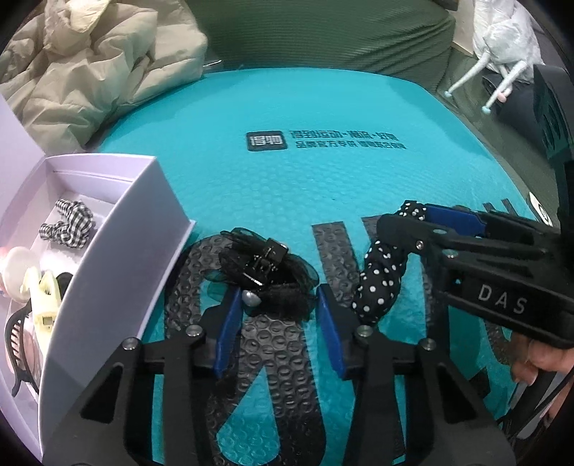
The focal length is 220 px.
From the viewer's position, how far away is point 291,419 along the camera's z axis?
0.09m

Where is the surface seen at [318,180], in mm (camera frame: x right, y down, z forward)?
(32, -42, 180)

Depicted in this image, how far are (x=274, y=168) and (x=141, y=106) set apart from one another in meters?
0.32

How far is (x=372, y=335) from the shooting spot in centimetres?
7.1

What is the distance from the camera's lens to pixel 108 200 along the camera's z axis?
0.15m

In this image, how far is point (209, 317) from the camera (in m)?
0.08

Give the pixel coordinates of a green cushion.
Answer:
(323, 32)

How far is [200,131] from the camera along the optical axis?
224 mm

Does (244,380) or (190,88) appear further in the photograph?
(190,88)

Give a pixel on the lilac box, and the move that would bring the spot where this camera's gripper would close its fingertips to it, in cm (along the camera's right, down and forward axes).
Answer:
(107,269), offset (-7.5, -1.8, -5.7)

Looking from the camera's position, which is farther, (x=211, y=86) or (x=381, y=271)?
(x=211, y=86)

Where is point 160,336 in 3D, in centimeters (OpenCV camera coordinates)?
(-7.2, 6.3, 10.7)

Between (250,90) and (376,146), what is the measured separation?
217 mm

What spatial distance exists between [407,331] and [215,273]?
128mm

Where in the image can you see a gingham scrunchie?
[68, 223]

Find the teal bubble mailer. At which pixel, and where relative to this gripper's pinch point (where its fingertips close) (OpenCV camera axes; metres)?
(323,179), offset (0.036, -0.078, 0.051)

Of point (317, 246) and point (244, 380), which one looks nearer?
point (244, 380)

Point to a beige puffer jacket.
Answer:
(89, 64)

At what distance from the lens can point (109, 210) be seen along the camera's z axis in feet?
0.48

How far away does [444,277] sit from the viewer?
65 millimetres

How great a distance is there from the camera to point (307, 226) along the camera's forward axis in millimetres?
154

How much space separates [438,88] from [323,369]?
0.79 m

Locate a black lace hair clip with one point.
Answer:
(267, 274)
